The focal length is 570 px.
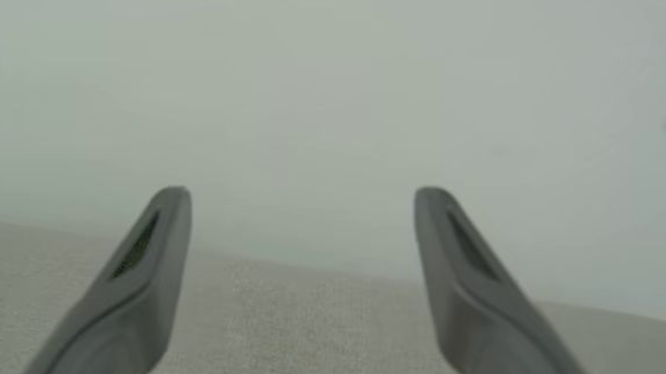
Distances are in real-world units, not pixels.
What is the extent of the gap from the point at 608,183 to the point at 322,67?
0.32m

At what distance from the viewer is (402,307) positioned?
0.44 meters

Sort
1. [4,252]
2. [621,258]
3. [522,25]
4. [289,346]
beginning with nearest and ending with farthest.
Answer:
[289,346], [4,252], [522,25], [621,258]

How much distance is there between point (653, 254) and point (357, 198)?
31.9cm

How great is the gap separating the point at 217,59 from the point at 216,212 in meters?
0.18

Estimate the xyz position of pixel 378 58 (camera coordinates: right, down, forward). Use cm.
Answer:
(4.5, -13.1, 57.2)

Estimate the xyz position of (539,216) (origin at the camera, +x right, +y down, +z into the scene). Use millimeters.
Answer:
(219, 31, 617)

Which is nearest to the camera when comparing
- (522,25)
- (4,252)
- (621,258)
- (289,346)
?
(289,346)

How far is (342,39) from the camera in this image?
1.867 feet

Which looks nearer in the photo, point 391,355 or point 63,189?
point 391,355

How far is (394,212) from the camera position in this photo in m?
0.63

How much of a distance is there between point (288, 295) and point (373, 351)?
0.09 meters

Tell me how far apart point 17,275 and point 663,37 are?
600 millimetres

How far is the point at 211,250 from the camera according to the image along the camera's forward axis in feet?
2.19

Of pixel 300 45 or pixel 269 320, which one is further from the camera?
pixel 300 45

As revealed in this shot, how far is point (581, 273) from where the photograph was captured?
2.086 ft

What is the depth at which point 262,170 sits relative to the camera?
62.8 centimetres

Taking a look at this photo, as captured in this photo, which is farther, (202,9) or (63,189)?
(63,189)

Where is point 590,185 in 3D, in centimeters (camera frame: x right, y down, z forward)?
(26.4, -0.2, 60.0)

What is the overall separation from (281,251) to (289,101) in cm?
17.9

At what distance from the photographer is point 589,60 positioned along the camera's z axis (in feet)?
1.82

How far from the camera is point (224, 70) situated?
59.2 cm

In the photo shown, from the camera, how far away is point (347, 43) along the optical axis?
57.0 centimetres
